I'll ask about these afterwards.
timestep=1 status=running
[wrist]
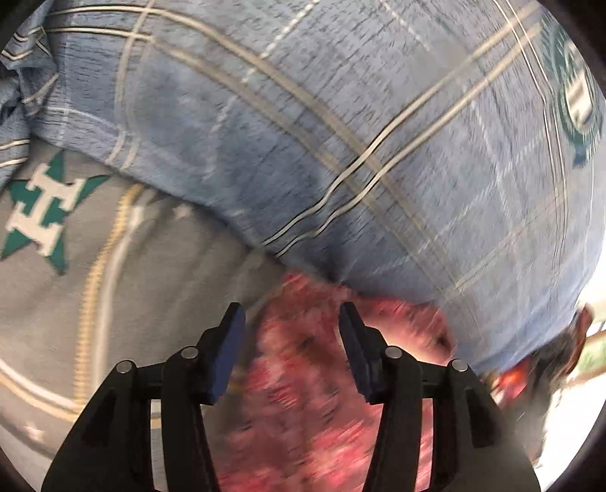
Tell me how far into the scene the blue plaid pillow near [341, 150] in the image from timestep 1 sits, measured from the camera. 4.5 in.
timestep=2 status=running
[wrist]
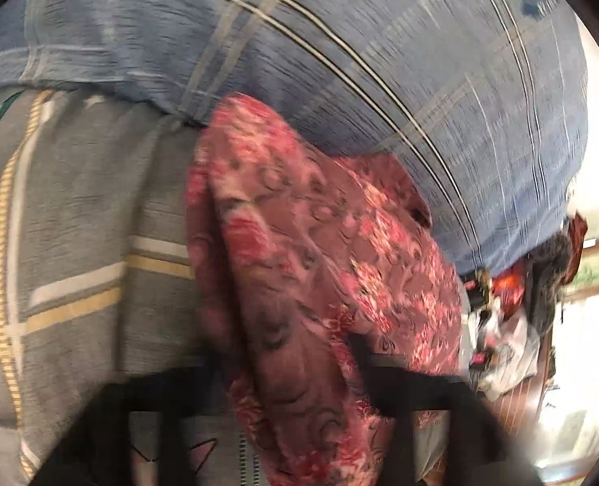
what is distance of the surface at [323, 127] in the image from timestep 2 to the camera 6.5 in.
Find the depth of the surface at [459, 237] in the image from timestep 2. 11.9 in.
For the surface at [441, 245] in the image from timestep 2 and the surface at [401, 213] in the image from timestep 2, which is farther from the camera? The surface at [441, 245] in the image from timestep 2.
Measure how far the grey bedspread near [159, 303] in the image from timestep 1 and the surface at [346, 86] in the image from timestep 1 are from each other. 6.3 in.
